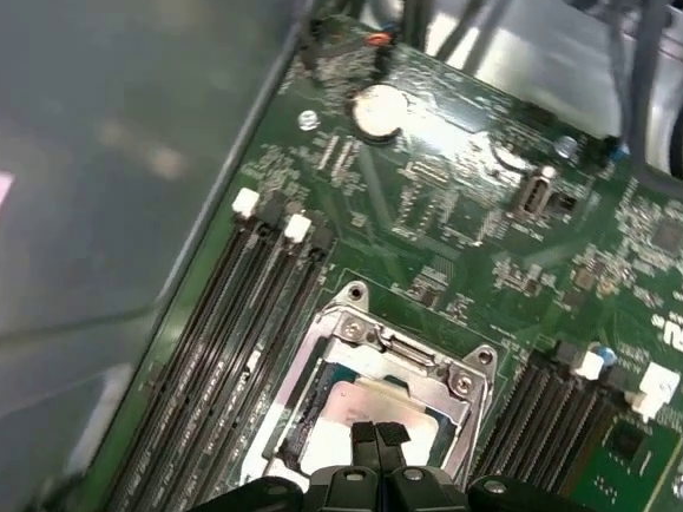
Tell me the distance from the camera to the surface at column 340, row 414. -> Around 17.2 cm.
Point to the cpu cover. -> column 388, row 348
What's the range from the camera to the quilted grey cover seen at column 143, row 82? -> I can't see the quilted grey cover here.
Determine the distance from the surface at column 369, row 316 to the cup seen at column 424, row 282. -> I don't see any cup in this image.
